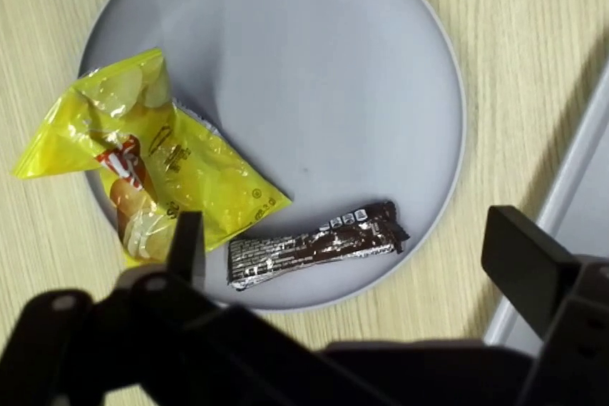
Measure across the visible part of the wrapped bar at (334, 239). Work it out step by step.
True span: about 12.3 cm
Edges: (228, 265), (398, 225)
Span in the image = sqrt((398 - 228)^2 + (265 - 225)^2) = 175 px
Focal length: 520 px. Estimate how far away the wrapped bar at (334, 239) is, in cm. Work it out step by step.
Depth = focal length * true span / span in the image = 520 * 12.3 / 175 = 36.5 cm
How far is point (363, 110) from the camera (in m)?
0.347
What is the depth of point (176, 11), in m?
0.359
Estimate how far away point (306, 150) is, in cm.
36.1
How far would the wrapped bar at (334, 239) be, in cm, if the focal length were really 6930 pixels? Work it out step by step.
Depth = focal length * true span / span in the image = 6930 * 12.3 / 175 = 487.1 cm
